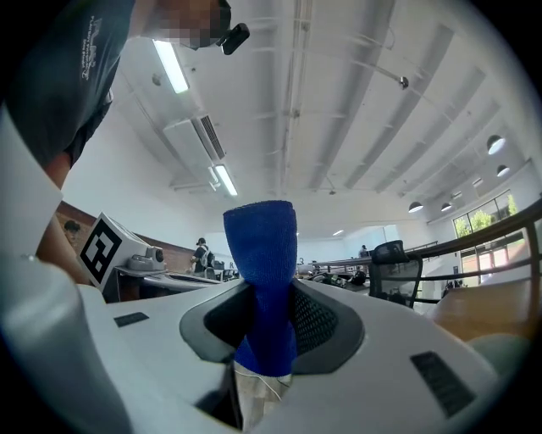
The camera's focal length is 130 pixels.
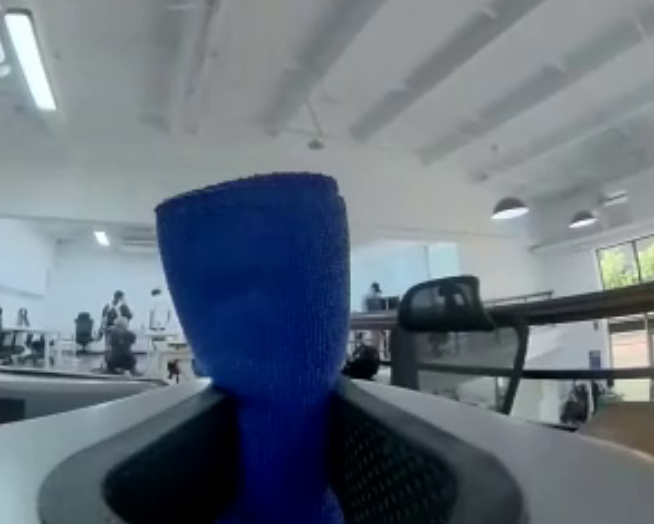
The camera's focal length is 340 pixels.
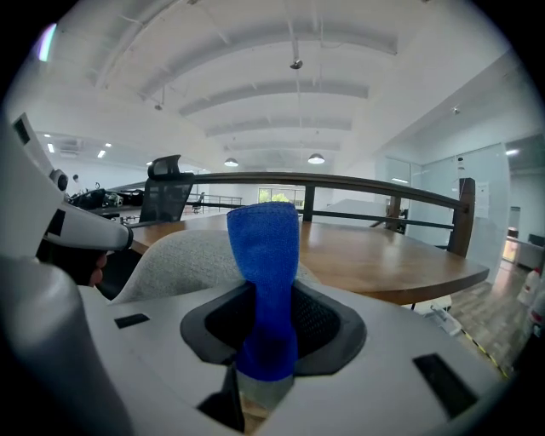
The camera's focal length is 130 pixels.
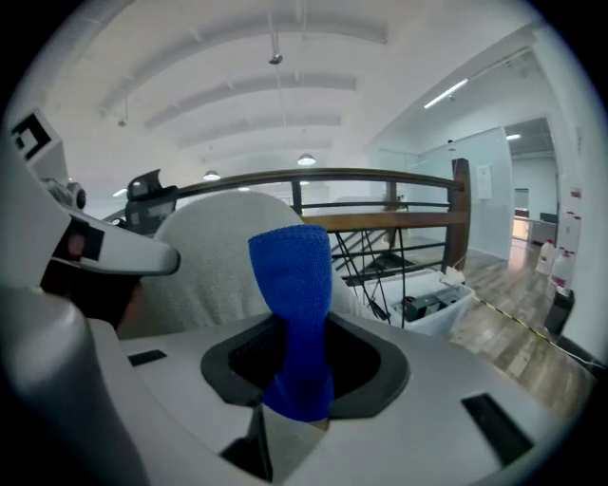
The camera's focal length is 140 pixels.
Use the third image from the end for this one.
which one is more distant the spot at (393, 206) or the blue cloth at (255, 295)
The spot at (393, 206).
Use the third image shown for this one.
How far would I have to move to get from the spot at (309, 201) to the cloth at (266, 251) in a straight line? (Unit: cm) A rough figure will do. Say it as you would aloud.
Seventy-two centimetres.
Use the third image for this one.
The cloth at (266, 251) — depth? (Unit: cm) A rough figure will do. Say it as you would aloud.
Nine centimetres.
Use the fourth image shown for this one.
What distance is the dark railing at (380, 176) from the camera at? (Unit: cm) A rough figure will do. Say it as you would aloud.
Eighty-five centimetres.
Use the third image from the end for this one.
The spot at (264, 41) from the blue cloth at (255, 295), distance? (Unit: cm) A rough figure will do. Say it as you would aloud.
Three hundred forty-seven centimetres.
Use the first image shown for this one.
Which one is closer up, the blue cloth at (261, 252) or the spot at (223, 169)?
The blue cloth at (261, 252).
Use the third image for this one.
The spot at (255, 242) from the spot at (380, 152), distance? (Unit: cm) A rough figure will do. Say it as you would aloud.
Three hundred sixty-eight centimetres.
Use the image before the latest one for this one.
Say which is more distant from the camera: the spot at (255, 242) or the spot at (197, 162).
The spot at (197, 162).
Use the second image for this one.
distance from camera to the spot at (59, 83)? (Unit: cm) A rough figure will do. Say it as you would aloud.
Two hundred forty-six centimetres.
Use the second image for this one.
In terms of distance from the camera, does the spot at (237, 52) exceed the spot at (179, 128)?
No.
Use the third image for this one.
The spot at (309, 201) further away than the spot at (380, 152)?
No.
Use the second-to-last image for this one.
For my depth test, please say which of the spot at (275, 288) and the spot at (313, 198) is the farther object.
The spot at (313, 198).
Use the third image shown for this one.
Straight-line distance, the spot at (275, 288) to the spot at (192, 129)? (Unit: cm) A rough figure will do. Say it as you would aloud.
Five hundred sixty-six centimetres.
